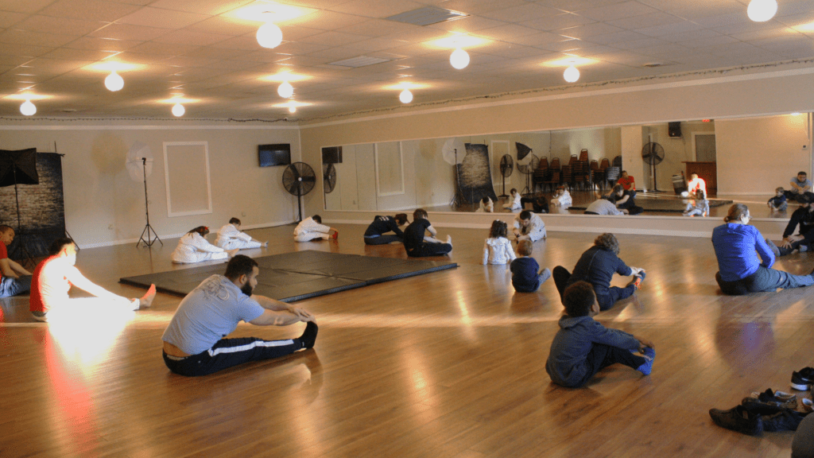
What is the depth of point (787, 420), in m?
3.00
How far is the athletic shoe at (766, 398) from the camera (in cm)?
316.6
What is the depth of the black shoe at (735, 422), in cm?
303.1
